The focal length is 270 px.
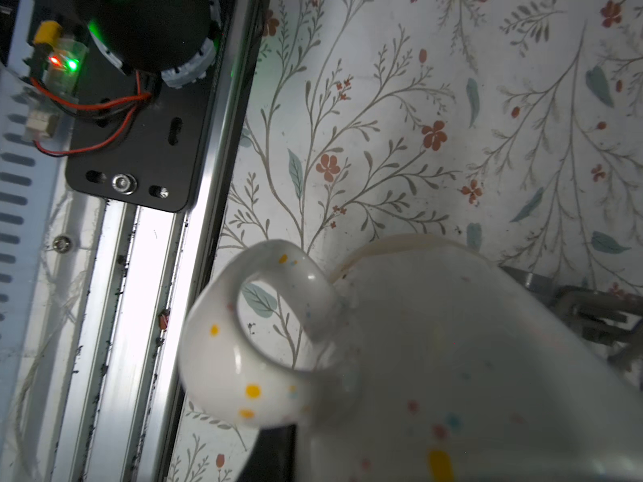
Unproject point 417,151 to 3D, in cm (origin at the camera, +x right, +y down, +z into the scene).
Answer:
(6.6, -5.8, 18.9)

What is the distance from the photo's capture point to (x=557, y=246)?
210 millimetres

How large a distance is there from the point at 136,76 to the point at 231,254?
0.111m

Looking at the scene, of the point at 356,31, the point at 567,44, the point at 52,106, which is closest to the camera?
the point at 52,106

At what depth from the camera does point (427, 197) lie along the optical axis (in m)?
0.192

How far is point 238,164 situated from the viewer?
0.171m

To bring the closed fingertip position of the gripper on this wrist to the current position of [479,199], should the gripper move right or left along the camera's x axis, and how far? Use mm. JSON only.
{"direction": "right", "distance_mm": 118}

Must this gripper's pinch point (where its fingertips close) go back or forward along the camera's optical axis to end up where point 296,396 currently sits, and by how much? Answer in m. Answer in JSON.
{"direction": "back", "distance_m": 0.042}

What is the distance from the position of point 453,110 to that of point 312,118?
0.328 ft

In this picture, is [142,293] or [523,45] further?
[523,45]

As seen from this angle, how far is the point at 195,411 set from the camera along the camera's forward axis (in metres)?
0.175

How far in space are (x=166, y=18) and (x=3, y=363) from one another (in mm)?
206

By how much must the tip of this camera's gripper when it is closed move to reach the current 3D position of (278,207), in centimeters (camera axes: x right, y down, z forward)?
(-2.3, -6.9, 8.1)

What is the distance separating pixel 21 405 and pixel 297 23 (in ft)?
0.917

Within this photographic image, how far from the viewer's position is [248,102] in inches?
6.68

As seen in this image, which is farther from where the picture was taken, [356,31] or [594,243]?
[594,243]

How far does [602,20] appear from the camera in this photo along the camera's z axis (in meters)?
0.206

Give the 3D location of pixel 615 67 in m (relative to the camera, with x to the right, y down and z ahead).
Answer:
(0.220, -0.122, 0.210)

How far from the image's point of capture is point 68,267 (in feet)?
0.515

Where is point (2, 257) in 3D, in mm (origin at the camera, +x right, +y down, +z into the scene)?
(-188, 9, 151)

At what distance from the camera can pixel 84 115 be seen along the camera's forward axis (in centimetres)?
14.7

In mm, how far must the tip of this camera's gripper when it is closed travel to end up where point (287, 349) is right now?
90

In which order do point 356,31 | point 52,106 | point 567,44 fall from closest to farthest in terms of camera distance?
point 52,106
point 356,31
point 567,44

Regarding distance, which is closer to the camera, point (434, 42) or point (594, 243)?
point (434, 42)

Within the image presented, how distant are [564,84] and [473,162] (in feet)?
0.295

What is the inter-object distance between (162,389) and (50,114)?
0.546 feet

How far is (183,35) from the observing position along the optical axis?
0.132 m
